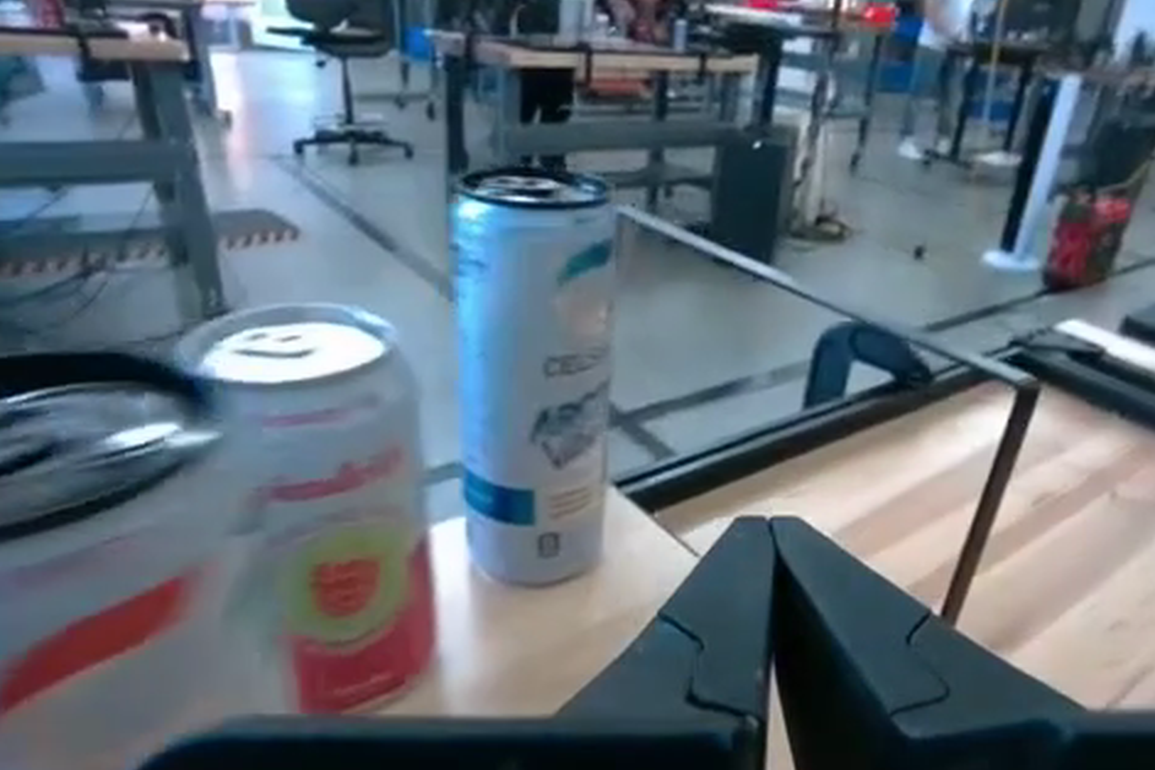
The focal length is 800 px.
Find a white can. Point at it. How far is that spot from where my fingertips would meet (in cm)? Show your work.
Where the fingertips would meet: pixel (773, 555), depth ≈ 11.0 cm
White can: pixel (305, 361), depth ≈ 21.2 cm
Forward = object depth - fingertip depth = 21.2 - 11.0 = 10.2 cm
Right of the fingertips ≈ -11.6 cm
Down from the fingertips ≈ -3.4 cm
Total distance = √(forward² + right² + down²) = √(10.2² + (-11.6)² + (-3.4)²) = 15.8 cm
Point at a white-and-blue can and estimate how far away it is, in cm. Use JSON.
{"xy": [533, 214], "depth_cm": 25.1}
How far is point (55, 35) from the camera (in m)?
1.955
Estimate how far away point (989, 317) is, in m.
3.419
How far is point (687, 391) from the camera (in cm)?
260.5
